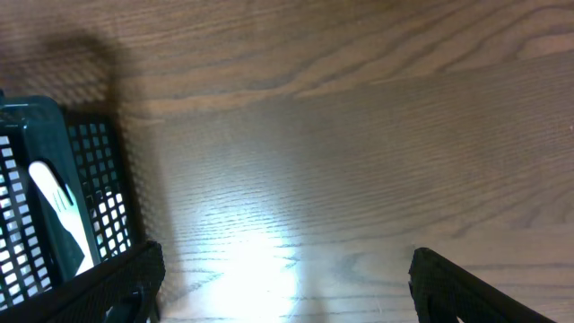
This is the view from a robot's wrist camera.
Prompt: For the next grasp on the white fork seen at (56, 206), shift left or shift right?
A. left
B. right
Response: A.

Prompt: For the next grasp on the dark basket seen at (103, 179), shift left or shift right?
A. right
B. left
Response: B.

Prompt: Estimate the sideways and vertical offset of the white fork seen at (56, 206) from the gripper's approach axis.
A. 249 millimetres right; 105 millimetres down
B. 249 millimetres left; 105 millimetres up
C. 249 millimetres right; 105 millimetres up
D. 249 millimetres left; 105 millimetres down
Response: D.

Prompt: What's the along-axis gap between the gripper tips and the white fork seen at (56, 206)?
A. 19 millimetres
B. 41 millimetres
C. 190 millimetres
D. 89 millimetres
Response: C.

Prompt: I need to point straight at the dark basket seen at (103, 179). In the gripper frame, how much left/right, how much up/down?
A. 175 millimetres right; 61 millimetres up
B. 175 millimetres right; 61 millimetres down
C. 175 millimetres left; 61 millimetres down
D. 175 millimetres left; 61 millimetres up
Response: C.

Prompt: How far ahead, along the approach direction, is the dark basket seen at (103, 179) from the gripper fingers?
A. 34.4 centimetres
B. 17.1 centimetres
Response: B.

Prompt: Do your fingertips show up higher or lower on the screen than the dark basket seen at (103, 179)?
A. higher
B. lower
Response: B.

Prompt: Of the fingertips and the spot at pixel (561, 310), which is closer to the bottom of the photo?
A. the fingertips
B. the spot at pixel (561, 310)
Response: B.

